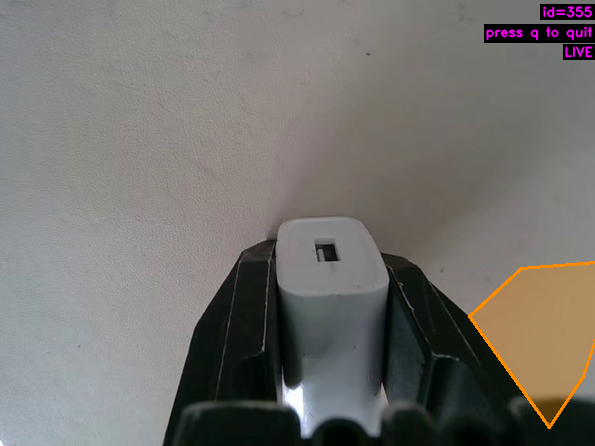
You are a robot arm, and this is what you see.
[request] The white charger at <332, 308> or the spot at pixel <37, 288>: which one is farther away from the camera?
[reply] the spot at pixel <37, 288>
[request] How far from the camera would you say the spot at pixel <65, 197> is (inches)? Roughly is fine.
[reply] The spot at pixel <65, 197> sits about 4 inches away.
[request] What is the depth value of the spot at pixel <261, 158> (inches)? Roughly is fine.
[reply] Close to 4 inches.
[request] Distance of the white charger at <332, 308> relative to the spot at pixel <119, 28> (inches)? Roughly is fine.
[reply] approx 3 inches
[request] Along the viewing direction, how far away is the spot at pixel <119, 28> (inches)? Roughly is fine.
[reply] Roughly 3 inches from the viewpoint.
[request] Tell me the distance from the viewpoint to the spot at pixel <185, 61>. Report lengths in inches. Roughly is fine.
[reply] The camera is 3 inches from the spot at pixel <185, 61>.
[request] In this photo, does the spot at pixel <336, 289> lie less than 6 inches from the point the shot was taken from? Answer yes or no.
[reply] yes
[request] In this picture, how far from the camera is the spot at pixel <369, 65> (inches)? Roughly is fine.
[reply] Close to 3 inches.
